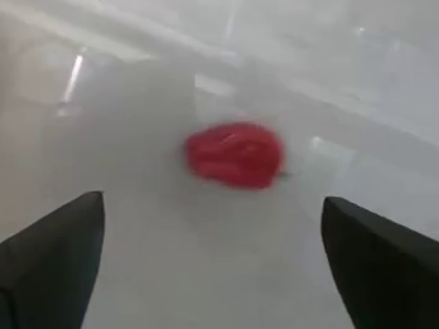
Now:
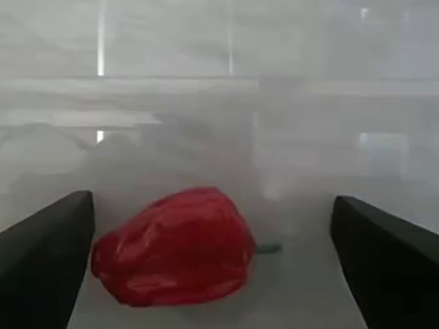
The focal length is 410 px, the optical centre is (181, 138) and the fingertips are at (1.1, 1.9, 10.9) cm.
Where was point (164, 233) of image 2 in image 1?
[239, 143]
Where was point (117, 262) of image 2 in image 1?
[201, 151]
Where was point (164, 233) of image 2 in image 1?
[239, 143]
